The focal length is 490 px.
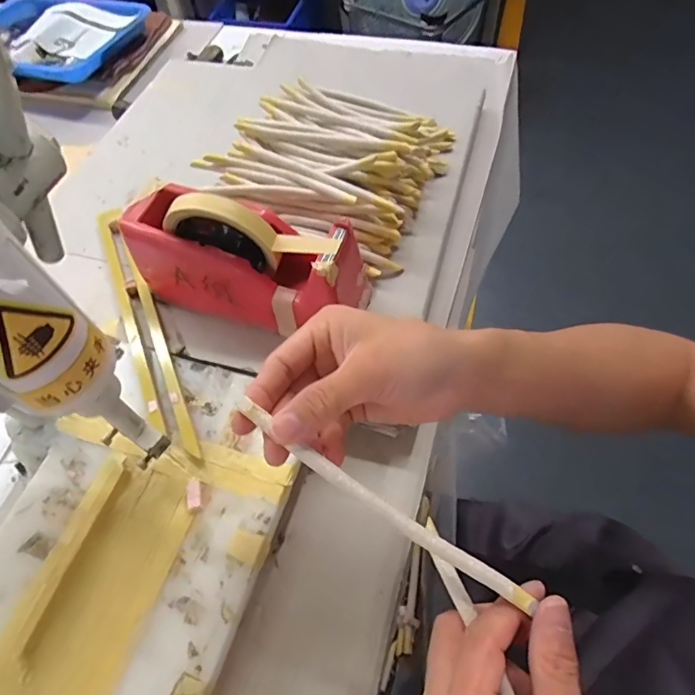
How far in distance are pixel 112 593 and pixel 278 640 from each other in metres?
0.126

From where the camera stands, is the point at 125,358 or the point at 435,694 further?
the point at 125,358

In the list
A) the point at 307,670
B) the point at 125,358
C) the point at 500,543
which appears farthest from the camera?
the point at 500,543

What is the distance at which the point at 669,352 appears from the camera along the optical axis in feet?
1.209

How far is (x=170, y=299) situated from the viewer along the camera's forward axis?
458mm

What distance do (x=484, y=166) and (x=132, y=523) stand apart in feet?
1.684

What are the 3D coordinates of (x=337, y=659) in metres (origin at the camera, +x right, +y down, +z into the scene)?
(-0.007, 0.235, 0.367)

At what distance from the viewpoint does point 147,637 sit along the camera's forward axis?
1.071 ft

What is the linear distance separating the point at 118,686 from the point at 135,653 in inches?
0.77

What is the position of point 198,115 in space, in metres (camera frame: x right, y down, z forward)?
(-0.183, -0.285, 0.598)

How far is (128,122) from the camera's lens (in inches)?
23.98

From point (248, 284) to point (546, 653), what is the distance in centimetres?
31.0

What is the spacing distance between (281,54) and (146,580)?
0.657 metres

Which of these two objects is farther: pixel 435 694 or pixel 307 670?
pixel 307 670

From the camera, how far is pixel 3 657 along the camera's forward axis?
324 millimetres

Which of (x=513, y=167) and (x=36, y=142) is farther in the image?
(x=513, y=167)

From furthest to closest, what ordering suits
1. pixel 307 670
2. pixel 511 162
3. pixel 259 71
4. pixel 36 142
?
1. pixel 511 162
2. pixel 259 71
3. pixel 307 670
4. pixel 36 142

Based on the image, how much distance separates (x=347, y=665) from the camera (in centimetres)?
36.6

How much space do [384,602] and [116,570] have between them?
0.201 metres

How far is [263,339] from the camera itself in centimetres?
44.4

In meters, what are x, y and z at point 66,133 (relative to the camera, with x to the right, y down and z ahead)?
(-0.403, -0.308, 0.701)

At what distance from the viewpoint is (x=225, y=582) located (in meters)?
0.340

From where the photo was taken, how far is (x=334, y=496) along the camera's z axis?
0.425m
